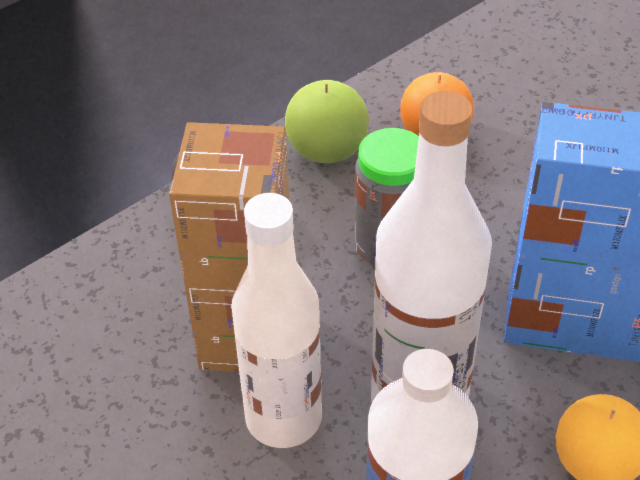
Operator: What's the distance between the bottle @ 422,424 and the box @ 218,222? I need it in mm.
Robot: ~199 millimetres
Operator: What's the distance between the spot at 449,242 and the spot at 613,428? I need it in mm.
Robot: ~199 millimetres
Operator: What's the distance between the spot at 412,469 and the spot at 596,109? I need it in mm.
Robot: ~288 millimetres
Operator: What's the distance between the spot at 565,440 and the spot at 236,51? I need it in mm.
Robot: ~1896 millimetres
